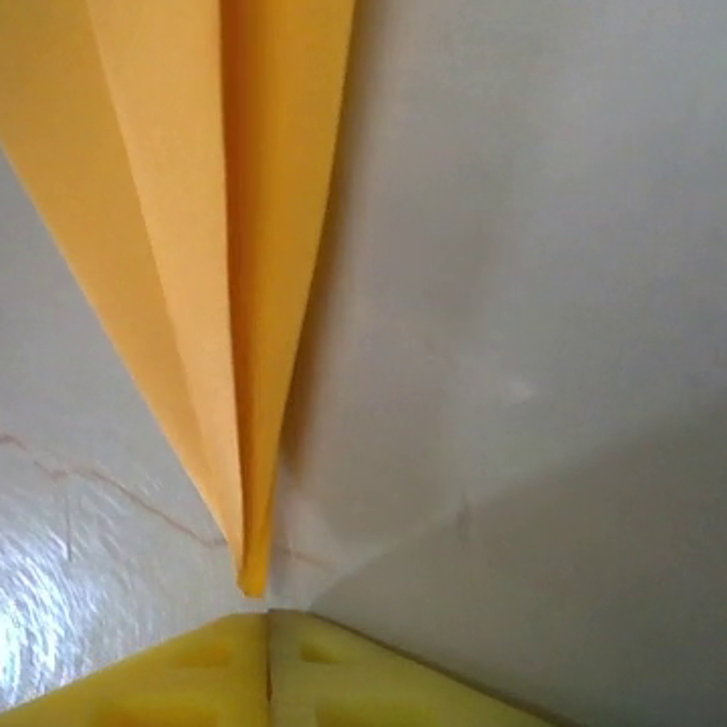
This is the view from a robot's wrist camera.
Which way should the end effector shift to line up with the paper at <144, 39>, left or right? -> left
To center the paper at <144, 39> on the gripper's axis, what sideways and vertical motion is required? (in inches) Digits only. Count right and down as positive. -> [-0.5, -2.6]
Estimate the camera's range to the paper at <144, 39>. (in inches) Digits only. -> 3.1
